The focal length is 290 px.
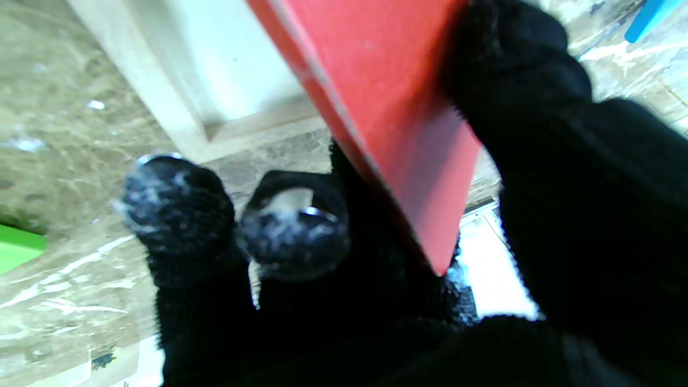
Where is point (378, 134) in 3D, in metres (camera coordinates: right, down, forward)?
(0.007, -0.012, 0.061)

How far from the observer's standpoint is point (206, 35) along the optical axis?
3.72 inches

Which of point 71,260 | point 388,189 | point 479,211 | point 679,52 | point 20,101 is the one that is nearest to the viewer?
point 388,189

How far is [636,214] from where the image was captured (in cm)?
4.0

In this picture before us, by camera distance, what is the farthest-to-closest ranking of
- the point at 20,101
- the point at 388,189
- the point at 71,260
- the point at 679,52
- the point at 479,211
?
the point at 479,211 → the point at 679,52 → the point at 71,260 → the point at 20,101 → the point at 388,189

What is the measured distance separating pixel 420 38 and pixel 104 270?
0.227 m

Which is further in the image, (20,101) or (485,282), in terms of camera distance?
(485,282)

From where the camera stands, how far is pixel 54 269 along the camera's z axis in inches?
6.55

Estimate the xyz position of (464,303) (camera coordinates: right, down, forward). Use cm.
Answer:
(3.8, 3.7, 9.4)

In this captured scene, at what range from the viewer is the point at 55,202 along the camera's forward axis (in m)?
0.128

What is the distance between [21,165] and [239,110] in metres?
0.082

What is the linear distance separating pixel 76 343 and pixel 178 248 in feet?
1.038

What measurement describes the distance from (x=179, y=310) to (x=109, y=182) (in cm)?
8.8

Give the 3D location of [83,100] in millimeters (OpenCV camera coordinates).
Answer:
(-89, -30, 98)

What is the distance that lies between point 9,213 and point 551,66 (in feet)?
0.645

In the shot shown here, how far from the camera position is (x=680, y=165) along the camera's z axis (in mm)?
38

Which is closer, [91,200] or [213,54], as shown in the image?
[213,54]

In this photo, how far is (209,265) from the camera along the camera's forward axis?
79 millimetres

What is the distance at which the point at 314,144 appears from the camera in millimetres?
167

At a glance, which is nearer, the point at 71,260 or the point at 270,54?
the point at 270,54

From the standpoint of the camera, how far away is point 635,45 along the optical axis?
0.213 m

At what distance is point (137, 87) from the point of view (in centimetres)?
8.9

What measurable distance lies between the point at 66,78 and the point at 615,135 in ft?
0.455
